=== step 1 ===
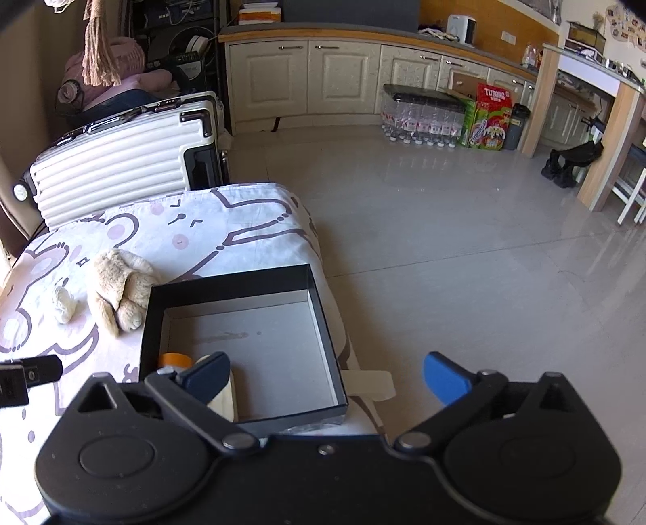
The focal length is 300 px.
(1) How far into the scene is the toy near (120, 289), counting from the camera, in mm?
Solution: Looks like 327 millimetres.
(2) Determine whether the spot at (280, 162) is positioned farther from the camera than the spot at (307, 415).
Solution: yep
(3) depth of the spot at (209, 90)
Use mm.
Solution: Depth: 1072 millimetres.
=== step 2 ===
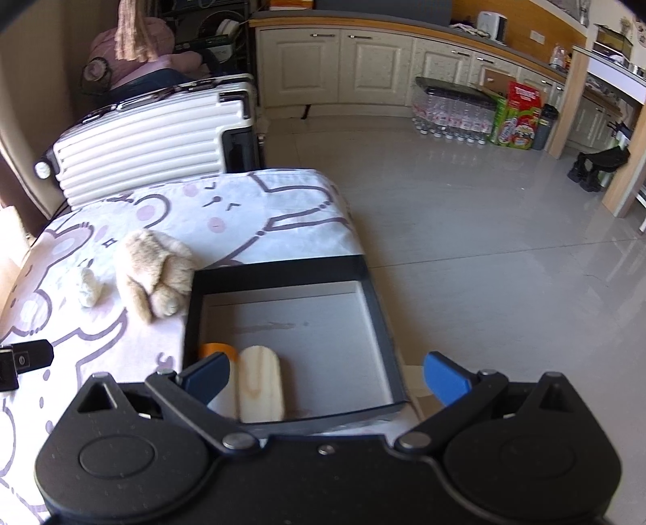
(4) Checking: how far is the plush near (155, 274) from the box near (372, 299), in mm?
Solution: roughly 263 millimetres
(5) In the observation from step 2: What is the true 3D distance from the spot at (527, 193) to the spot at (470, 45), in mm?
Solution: That's roughly 850 millimetres.
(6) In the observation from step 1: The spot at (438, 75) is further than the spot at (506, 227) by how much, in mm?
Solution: Depth difference is 377 millimetres.
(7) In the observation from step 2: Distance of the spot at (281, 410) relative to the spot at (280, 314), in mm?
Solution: Best guess: 130 millimetres.
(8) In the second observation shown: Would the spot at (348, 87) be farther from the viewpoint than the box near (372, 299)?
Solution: yep
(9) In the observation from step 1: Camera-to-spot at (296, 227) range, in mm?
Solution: Looks like 527 millimetres.
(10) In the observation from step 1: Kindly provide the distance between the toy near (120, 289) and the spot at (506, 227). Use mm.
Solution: Approximately 1051 millimetres.
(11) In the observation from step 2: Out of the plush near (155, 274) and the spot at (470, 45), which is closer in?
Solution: The plush near (155, 274) is the nearer one.
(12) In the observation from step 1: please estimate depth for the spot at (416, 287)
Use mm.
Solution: Maybe 677 millimetres.
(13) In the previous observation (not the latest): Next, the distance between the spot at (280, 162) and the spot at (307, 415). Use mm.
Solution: It's about 1037 millimetres.
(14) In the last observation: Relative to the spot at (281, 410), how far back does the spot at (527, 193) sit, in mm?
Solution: About 711 millimetres further away.
